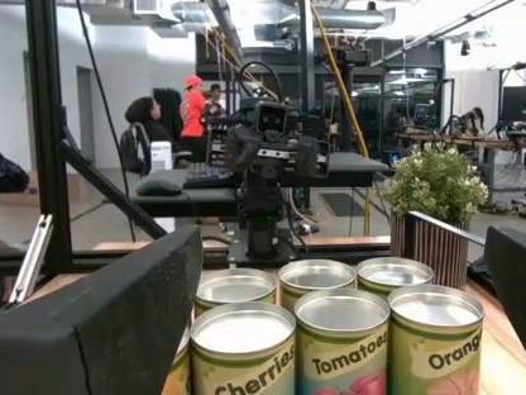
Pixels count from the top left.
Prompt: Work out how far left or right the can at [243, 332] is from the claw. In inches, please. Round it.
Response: 2 inches to the left

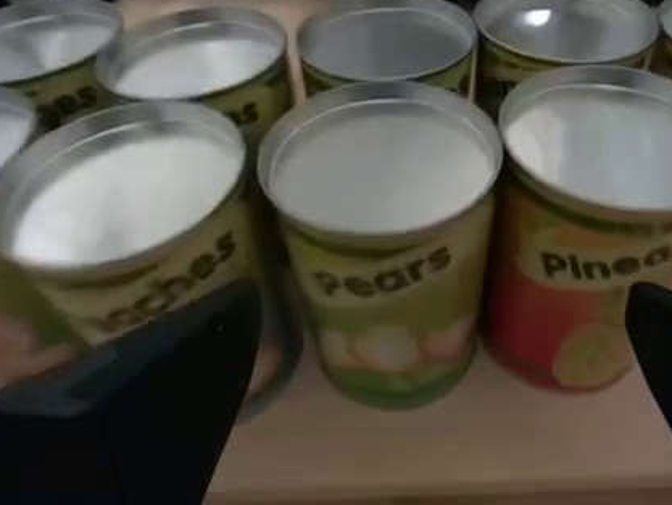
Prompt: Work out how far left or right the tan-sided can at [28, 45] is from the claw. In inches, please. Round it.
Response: 6 inches to the left

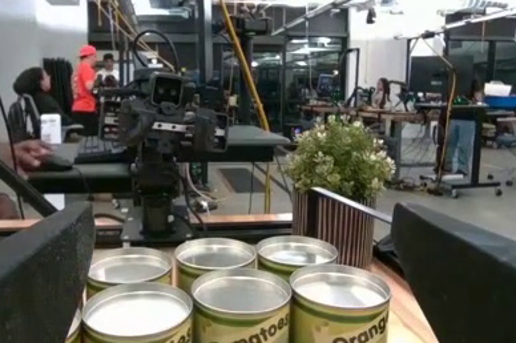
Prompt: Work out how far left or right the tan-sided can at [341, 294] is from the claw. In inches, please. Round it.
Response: 3 inches to the right

